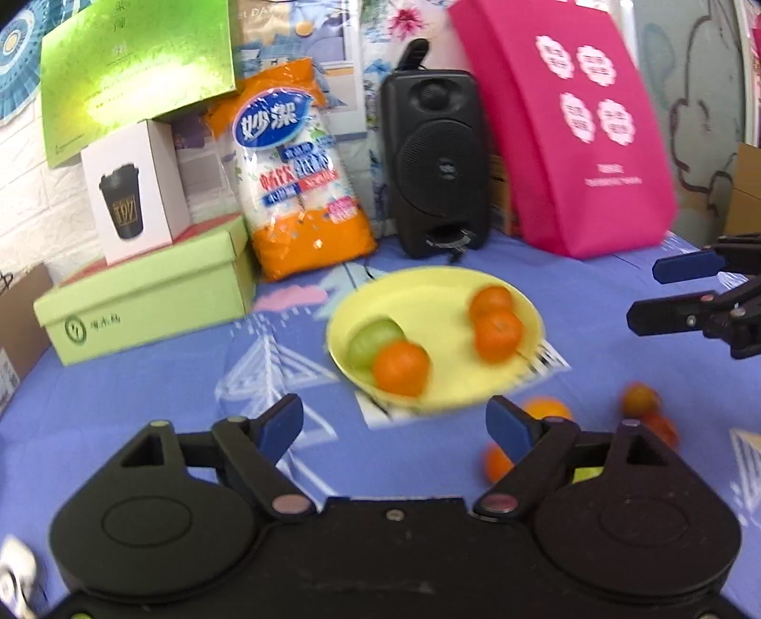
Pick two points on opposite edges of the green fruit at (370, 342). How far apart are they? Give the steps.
Actual size ≈ 4.8 cm
Opposite edges: (348, 362), (395, 322)
Apparent size = sqrt((395 - 348)^2 + (362 - 322)^2) = 62 px
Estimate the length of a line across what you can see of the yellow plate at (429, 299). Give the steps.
Actual size ≈ 18.0 cm
Opposite edges: (330, 353), (542, 322)
Apparent size = sqrt((542 - 330)^2 + (353 - 322)^2) = 214 px
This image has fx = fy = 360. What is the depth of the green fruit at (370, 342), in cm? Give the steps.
Depth = focal length * actual size / apparent size = 360 * 4.8 / 62 = 27.9 cm
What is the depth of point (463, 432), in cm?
22.2
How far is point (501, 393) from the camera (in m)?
0.249
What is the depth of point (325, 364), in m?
0.289
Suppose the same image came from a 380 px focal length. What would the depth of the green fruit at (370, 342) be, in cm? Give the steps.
Depth = focal length * actual size / apparent size = 380 * 4.8 / 62 = 29.4 cm
